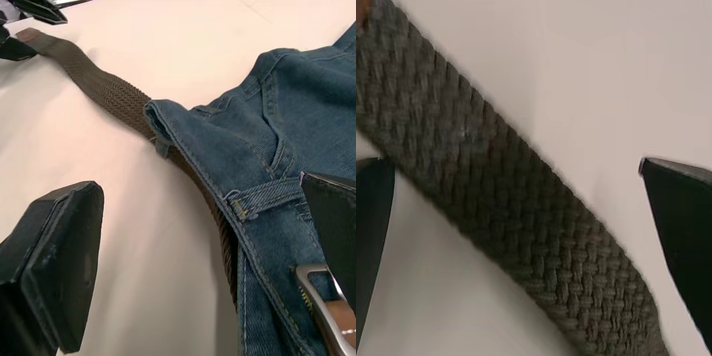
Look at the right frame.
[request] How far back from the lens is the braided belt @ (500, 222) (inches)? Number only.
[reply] 4.1
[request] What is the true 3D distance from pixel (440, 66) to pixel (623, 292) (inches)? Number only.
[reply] 3.4
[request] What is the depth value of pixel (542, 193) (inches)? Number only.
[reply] 4.3
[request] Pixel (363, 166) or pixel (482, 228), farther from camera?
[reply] pixel (482, 228)
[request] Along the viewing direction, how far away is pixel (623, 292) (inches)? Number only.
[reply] 4.9
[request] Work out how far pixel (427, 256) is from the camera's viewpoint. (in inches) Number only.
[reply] 3.9
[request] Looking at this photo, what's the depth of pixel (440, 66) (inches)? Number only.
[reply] 3.8
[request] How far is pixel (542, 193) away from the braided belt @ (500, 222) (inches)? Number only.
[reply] 0.6
